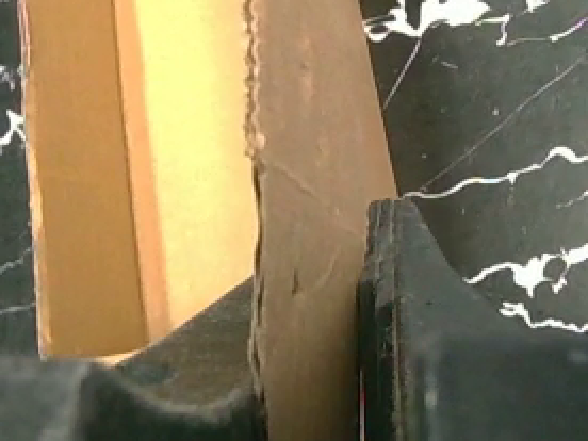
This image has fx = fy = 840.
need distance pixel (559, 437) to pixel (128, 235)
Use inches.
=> 9.8
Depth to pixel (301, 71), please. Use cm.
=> 10.4
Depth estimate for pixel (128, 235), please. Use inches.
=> 10.8
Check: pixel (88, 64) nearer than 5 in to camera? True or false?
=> False
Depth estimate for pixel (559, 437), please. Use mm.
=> 33
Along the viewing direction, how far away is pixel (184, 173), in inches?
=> 11.0
